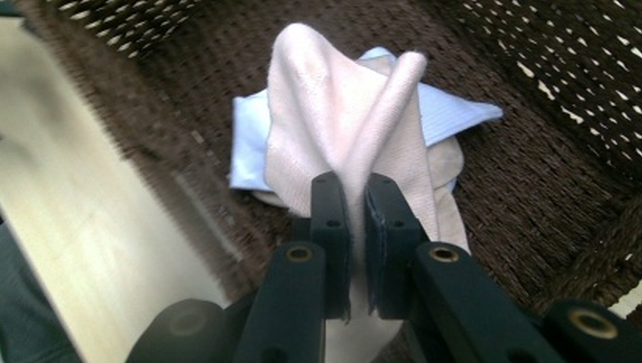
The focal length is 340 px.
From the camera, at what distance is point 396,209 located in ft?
0.28

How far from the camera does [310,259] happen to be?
6.9cm

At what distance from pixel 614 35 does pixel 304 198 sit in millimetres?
216

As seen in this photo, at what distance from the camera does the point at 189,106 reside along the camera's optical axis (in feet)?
1.00

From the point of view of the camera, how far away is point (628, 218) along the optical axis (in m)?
0.23

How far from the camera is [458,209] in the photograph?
0.867ft

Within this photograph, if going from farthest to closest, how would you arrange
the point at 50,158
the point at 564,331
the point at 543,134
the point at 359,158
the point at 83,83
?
the point at 50,158
the point at 543,134
the point at 83,83
the point at 359,158
the point at 564,331

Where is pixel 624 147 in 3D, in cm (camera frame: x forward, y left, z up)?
(24.2, -21.8, 2.5)

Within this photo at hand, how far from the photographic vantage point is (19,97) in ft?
1.11

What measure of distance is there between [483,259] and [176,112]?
0.29 m

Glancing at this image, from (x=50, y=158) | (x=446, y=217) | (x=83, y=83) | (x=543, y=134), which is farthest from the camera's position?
(x=50, y=158)

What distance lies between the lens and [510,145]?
268 mm

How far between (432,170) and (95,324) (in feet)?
1.00

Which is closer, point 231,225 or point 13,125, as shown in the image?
point 231,225

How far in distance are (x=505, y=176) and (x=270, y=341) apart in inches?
10.42

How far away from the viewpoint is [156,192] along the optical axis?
18.4 cm

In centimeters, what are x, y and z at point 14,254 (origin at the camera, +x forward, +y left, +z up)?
(38.0, 34.6, -8.3)

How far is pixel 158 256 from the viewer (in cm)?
29.1

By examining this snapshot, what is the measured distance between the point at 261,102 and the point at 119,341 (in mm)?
234

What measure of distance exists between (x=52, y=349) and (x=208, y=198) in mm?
316

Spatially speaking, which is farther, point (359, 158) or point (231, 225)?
point (231, 225)

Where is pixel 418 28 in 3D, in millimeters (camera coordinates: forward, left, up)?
(293, -85, 133)

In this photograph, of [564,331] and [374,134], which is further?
[374,134]
